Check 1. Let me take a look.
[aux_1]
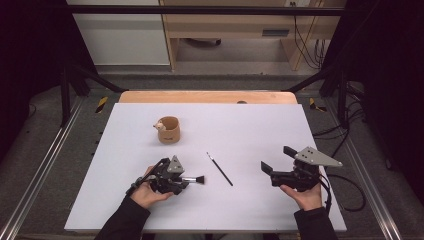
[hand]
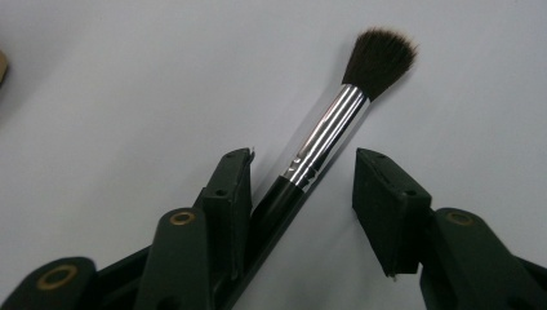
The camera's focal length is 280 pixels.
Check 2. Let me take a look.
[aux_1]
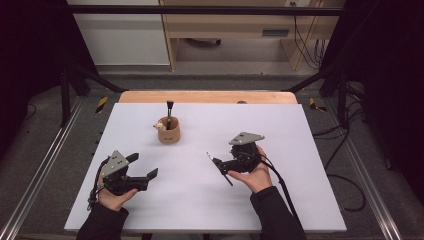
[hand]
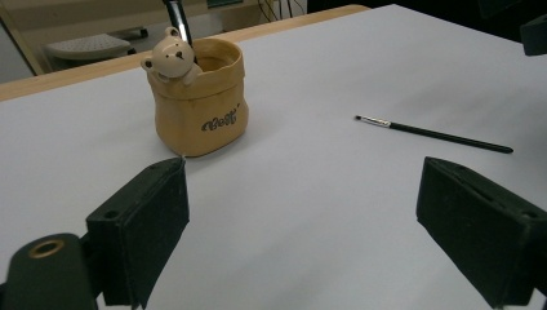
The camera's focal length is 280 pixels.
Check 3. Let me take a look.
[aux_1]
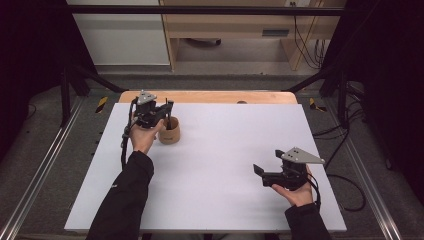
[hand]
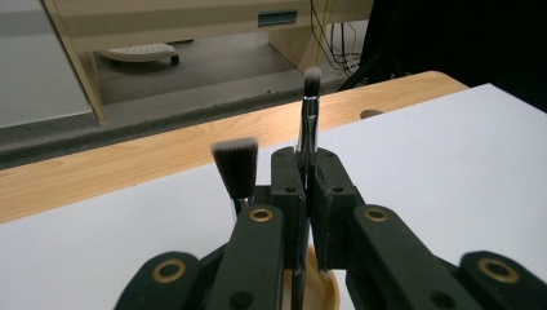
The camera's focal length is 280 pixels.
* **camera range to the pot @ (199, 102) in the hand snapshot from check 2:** 21.9 cm
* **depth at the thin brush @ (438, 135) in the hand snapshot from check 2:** 27.9 cm
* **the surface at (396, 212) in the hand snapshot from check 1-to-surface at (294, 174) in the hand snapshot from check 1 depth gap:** 4.1 cm
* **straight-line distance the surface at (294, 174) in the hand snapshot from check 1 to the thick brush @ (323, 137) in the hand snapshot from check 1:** 1.9 cm
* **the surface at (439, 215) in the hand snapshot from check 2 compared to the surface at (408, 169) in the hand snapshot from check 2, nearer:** the surface at (439, 215) in the hand snapshot from check 2
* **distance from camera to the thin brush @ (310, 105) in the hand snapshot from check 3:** 9.1 cm
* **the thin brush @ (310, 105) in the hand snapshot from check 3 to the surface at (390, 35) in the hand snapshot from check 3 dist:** 144.4 cm
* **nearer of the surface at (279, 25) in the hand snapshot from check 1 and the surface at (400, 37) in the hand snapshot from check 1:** the surface at (400, 37) in the hand snapshot from check 1
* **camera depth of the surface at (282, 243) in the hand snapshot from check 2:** 19.4 cm
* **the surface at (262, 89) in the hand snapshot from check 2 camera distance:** 34.2 cm
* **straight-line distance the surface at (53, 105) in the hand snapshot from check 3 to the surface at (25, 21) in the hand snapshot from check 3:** 32.3 cm
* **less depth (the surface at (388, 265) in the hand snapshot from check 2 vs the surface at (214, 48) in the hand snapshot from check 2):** the surface at (388, 265) in the hand snapshot from check 2
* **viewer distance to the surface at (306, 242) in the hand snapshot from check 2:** 19.5 cm
